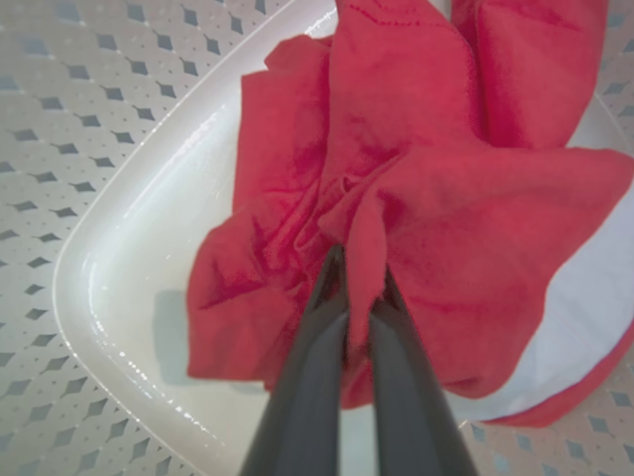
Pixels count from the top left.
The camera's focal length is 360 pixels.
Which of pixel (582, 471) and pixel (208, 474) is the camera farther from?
Probably pixel (208, 474).
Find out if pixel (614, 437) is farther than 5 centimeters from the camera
yep
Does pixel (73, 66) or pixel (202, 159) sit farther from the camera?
Looks like pixel (202, 159).
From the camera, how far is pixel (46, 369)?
Maybe 14.7 centimeters.
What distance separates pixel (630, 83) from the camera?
Depth: 12.4 centimeters.
